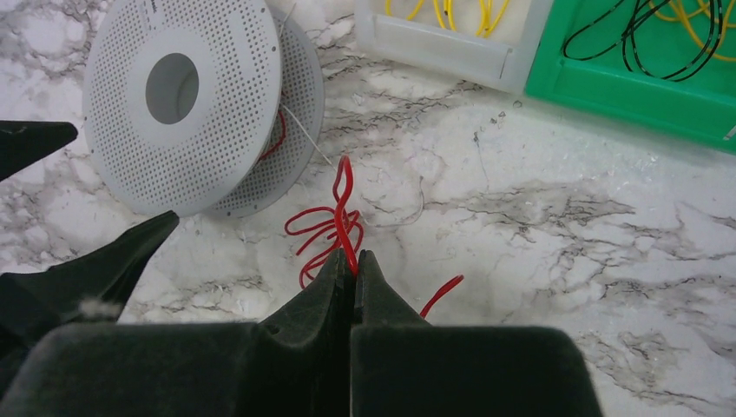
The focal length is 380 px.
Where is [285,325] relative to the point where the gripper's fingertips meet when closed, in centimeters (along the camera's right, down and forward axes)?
(-1.2, 0.5, -7.2)

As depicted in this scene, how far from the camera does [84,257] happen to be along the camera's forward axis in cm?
16.6

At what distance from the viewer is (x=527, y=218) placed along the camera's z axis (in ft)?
0.848

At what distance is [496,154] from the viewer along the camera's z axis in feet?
0.873

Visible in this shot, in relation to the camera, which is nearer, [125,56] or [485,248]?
[485,248]

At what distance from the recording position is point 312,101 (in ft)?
1.031

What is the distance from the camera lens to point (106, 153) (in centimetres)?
30.8

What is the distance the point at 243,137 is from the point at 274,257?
114mm

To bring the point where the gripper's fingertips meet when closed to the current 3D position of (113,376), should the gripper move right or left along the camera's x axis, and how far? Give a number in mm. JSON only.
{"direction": "left", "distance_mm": 17}

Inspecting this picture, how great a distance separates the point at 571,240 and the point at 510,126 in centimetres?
8.7

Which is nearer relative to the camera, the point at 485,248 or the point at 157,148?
the point at 485,248

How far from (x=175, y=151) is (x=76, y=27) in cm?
28.6

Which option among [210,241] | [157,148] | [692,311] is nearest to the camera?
[692,311]

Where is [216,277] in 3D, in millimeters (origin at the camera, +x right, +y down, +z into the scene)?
(-143, 62, 351)

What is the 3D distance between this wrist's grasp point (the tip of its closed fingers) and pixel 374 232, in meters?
0.148

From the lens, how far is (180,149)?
0.280 meters

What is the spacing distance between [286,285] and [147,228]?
0.145 m

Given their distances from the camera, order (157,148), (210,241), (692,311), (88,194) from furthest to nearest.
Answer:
(88,194), (210,241), (157,148), (692,311)

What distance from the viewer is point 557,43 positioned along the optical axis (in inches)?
7.94

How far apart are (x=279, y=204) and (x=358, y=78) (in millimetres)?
125

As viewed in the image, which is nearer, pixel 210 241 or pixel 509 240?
pixel 509 240

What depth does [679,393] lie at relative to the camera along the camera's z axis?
0.747ft

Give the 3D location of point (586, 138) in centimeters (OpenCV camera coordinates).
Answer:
(14.3, -4.8, 24.7)

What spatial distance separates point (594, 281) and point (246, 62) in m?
0.277

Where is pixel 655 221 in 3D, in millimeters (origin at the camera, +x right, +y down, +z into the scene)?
(179, 6, 233)

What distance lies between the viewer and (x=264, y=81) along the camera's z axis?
255 millimetres

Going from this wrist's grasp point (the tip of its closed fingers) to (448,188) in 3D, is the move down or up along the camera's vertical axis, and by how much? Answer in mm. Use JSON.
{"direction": "up", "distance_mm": 36}
